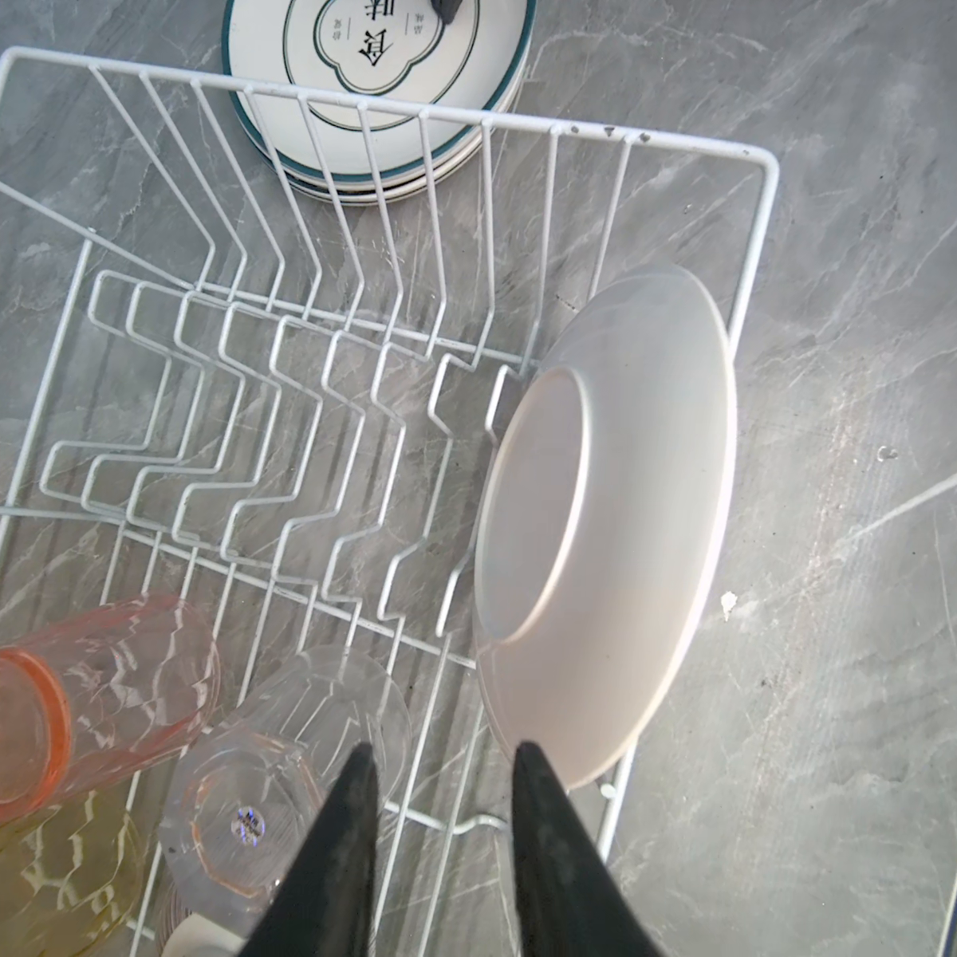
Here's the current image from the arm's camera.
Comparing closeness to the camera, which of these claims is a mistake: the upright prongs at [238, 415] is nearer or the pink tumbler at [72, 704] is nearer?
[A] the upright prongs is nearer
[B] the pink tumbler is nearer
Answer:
[A]
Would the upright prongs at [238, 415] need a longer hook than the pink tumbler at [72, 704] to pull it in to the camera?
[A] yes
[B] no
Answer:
[A]
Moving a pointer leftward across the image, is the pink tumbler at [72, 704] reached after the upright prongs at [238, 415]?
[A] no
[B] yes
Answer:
[B]
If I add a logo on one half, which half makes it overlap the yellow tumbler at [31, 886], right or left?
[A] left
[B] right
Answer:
[A]
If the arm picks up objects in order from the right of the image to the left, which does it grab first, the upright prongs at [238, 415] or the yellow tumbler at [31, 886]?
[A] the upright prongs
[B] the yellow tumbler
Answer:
[A]
